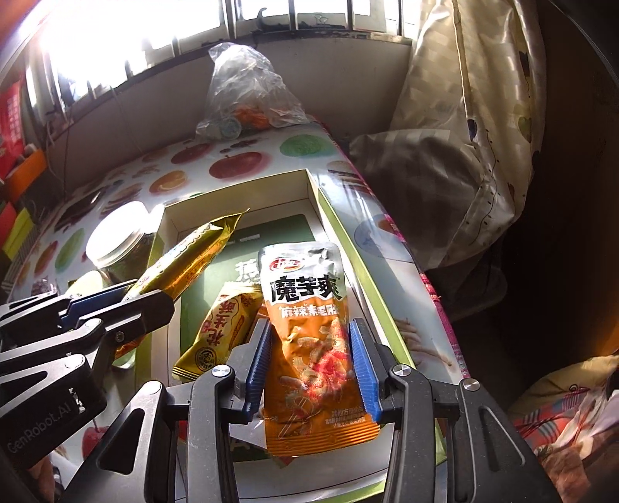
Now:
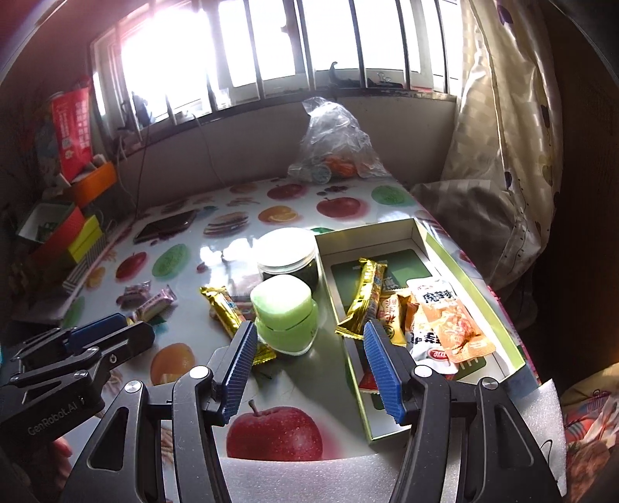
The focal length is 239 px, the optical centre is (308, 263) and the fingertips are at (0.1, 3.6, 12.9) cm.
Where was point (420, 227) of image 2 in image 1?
[313, 181]
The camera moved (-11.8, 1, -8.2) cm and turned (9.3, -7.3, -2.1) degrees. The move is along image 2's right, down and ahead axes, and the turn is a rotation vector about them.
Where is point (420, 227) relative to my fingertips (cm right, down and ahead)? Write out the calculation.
In image 1: (313, 181)
Lens distortion: too large to triangulate
Depth by eye ≈ 29.6 cm
Right of the camera ≈ 15.2 cm
Down from the camera ≈ -4.8 cm
From the fingertips = (right, down, depth) - fingertips = (15.2, -4.8, 29.6) - (0.1, 3.6, 12.9) = (15.1, -8.4, 16.7) cm
Between the fingers? no
